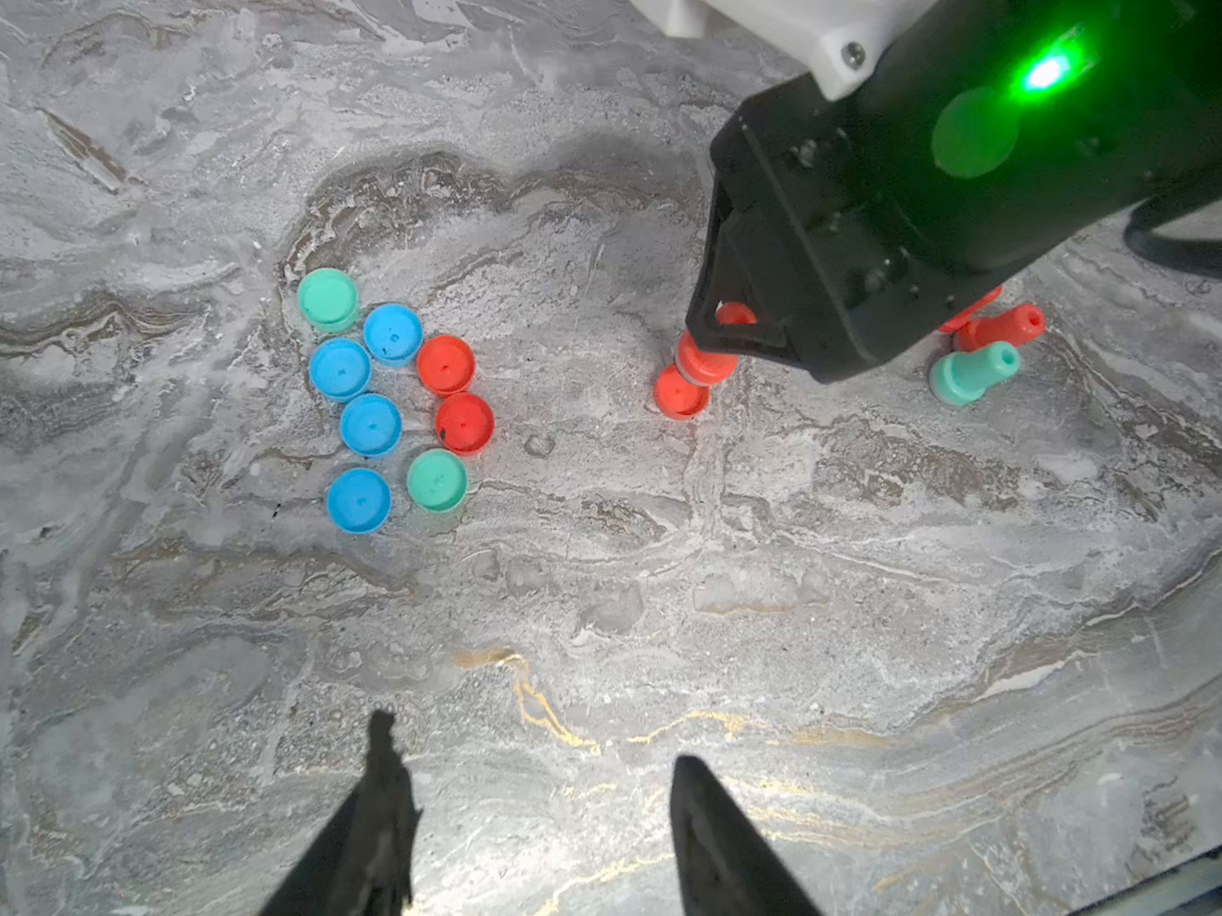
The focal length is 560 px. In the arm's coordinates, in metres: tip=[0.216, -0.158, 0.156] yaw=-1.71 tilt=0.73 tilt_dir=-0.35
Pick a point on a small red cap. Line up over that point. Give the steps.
Small red cap: pixel (465, 422)
Going straight down, the gripper lands at: (477, 690)
Error right in the image ≈ -0.008 m
Error up in the image ≈ 0.108 m
Image right, in the arm's axes = (cos(yaw), sin(yaw)) = (cos(-1.71), sin(-1.71)) = (-0.139, -0.990)
Image up, in the arm's axes = (-sin(yaw), cos(yaw)) = (0.990, -0.139)
Move = error right × image right + error up × image up = -0.008 × (-0.139, -0.990) + 0.108 × (0.990, -0.139) = (0.108, -0.007) m
New position = tip + move = (0.216, -0.158) + (0.108, -0.007) = (0.324, -0.165) m
Length of the move = √(0.108² + (-0.007)²) = 0.108 m
Lined up to begin with (within 0.02 m)? 0.108 ≥ 0.02, so no
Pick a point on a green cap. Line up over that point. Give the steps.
Green cap: pixel (327, 297)
Going straight down, the gripper lands at: (477, 690)
Error right in the image ≈ -0.072 m
Error up in the image ≈ 0.161 m
Image right, in the arm's axes = (cos(yaw), sin(yaw)) = (cos(-1.71), sin(-1.71)) = (-0.139, -0.990)
Image up, in the arm's axes = (-sin(yaw), cos(yaw)) = (0.990, -0.139)
Move = error right × image right + error up × image up = -0.072 × (-0.139, -0.990) + 0.161 × (0.990, -0.139) = (0.169, 0.049) m
New position = tip + move = (0.216, -0.158) + (0.169, 0.049) = (0.385, -0.109) m
Length of the move = √(0.169² + 0.049²) = 0.176 m
Lined up to begin with (within 0.02 m)? 0.176 ≥ 0.02, so no
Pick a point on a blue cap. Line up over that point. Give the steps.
Blue cap: pixel (360, 491)
Going straight down, the gripper lands at: (477, 690)
Error right in the image ≈ -0.052 m
Error up in the image ≈ 0.077 m
Image right, in the arm's axes = (cos(yaw), sin(yaw)) = (cos(-1.71), sin(-1.71)) = (-0.139, -0.990)
Image up, in the arm's axes = (-sin(yaw), cos(yaw)) = (0.990, -0.139)
Move = error right × image right + error up × image up = -0.052 × (-0.139, -0.990) + 0.077 × (0.990, -0.139) = (0.083, 0.041) m
New position = tip + move = (0.216, -0.158) + (0.083, 0.041) = (0.299, -0.117) m
Length of the move = √(0.083² + 0.041²) = 0.093 m
Lined up to begin with (within 0.02 m)? 0.093 ≥ 0.02, so no
